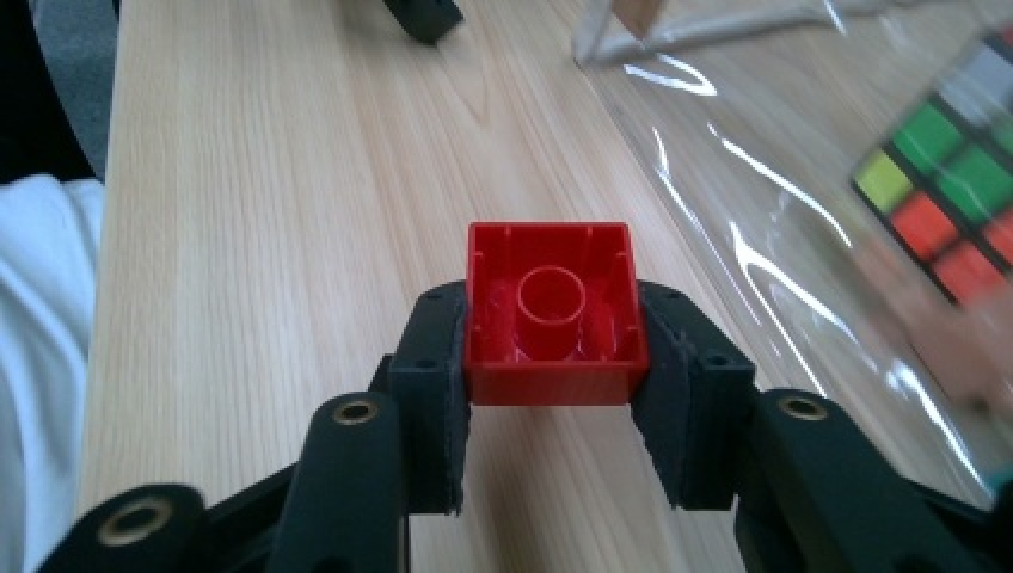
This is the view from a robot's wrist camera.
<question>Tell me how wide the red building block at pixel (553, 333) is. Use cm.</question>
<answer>Best guess: 3 cm.</answer>
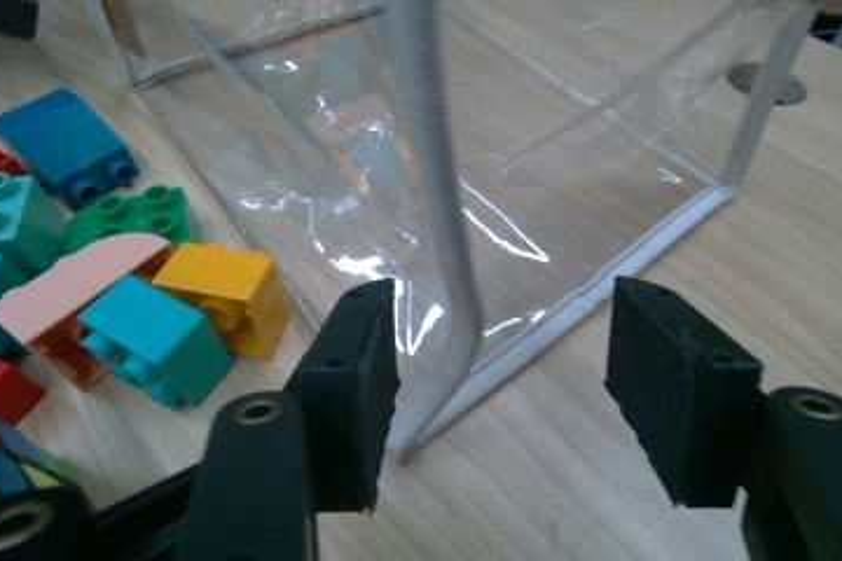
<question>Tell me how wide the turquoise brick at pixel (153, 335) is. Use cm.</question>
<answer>Best guess: 3 cm.</answer>
